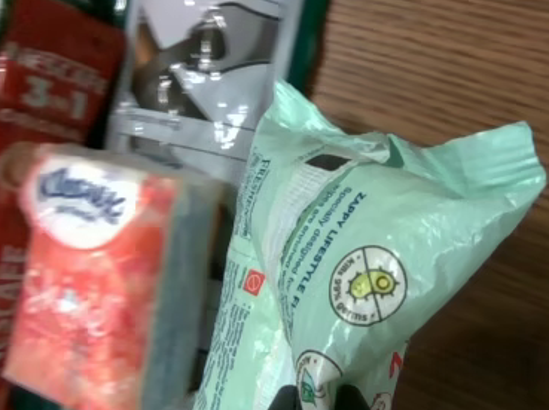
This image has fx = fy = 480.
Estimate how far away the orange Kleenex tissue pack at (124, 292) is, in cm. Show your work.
Actual span: about 5.0 cm
Edge pixels: (25, 277), (201, 304)
Apparent span = sqrt((201 - 25)^2 + (304 - 277)^2) = 178 px
Depth = focal length * actual span / apparent span = 480 * 5.0 / 178 = 13.5 cm
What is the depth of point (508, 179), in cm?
9.6
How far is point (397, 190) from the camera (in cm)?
9.0
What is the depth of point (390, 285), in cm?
8.4
